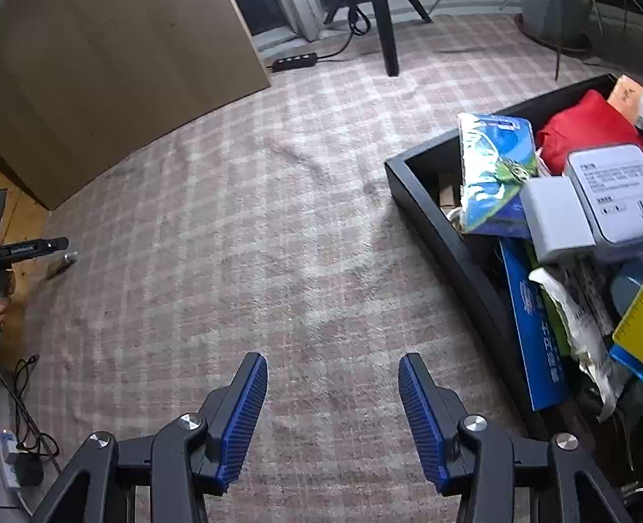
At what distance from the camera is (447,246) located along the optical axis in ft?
0.688

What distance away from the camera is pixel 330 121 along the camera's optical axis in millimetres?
355

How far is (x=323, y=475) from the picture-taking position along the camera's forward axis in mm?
211

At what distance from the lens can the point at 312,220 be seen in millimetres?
306

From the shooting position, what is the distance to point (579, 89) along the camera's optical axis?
0.226m

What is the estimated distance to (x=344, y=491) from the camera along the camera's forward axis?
0.661 ft

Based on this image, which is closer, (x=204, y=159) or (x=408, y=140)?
(x=408, y=140)

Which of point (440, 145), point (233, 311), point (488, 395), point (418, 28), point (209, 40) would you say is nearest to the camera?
point (488, 395)

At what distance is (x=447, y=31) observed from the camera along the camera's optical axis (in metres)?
0.391

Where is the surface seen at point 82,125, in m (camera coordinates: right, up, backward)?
(-0.421, 0.244, -0.416)

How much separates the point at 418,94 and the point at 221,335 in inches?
13.56

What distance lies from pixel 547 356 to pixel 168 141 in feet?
1.780

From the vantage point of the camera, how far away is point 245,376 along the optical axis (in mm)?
99

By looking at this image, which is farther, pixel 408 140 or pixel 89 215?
pixel 89 215

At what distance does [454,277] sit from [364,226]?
9.6 cm

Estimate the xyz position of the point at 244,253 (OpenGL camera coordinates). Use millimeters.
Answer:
(-77, 8, -314)

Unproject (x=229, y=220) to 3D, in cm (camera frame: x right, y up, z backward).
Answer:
(-9.9, 4.5, -33.7)

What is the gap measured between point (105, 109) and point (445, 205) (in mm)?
529

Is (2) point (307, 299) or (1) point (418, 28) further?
(1) point (418, 28)

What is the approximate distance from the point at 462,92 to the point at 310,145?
196 millimetres

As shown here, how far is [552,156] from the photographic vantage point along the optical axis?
19.0 cm

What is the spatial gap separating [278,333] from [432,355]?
129 mm

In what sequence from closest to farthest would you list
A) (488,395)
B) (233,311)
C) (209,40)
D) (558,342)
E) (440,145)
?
(558,342), (488,395), (440,145), (233,311), (209,40)
